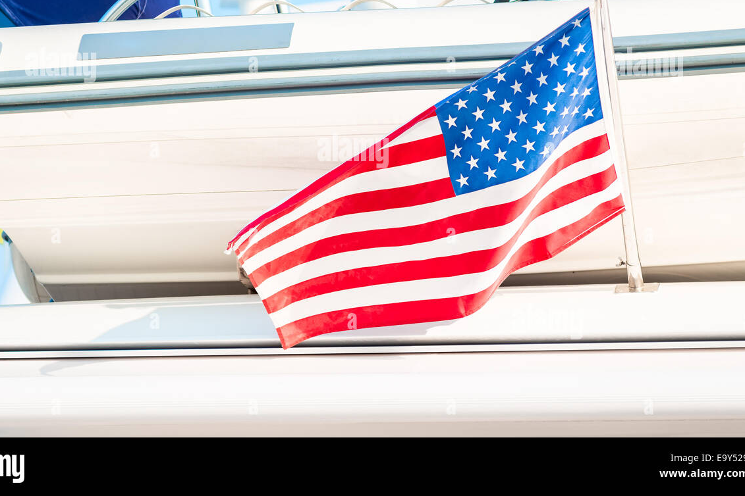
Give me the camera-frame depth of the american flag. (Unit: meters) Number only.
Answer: 3.63
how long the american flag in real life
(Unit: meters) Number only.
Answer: 1.04
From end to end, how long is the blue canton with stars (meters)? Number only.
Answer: 0.51
